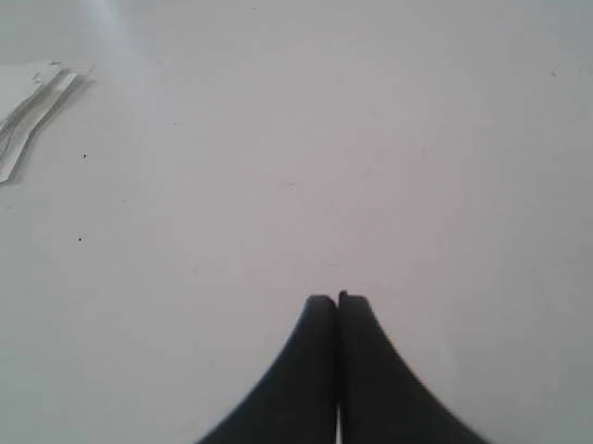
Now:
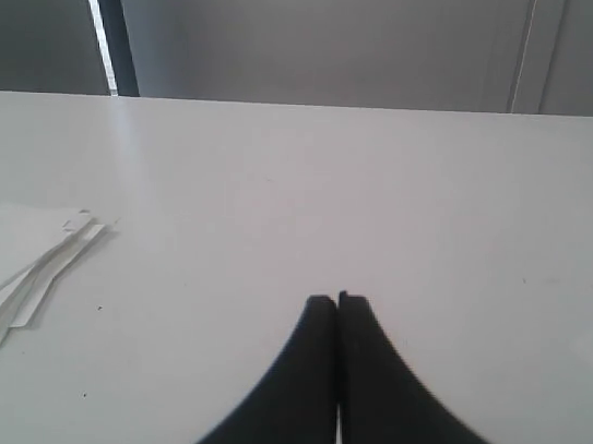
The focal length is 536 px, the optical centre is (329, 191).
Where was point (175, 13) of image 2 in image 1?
out of view
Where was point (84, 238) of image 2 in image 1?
[57, 89]
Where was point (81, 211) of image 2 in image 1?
[51, 63]
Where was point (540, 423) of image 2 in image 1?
[579, 214]
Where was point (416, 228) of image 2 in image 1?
[428, 38]
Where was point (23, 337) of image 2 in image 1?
[6, 193]
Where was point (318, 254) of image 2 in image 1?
[318, 78]
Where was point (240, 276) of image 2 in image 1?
[234, 109]
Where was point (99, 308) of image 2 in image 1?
[84, 156]
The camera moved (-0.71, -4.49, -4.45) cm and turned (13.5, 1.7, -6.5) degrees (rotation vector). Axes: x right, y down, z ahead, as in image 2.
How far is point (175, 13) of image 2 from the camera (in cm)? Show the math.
Same point in image 1: out of view, so can't triangulate
Estimated depth ≈ 93.5 cm
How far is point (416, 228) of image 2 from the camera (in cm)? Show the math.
Same point in image 1: (428, 38)
Lens distortion: small
Without the rotation = (428, 38) rotated by (-13.5, -1.7, 6.5) degrees = (417, 179)
Disparity in y = 179 - 228 = -49 px
Pixels from centre = 179 - 191 = -12 px
Depth = (focal length · move down - pixels from centre · move ahead) / disparity = (536 · (-4.49) - (-12) · (-4.45)) / (-49) = (-2406.64 - 53.4) / (-49) = -2460.04 / (-49) = 50.2 cm
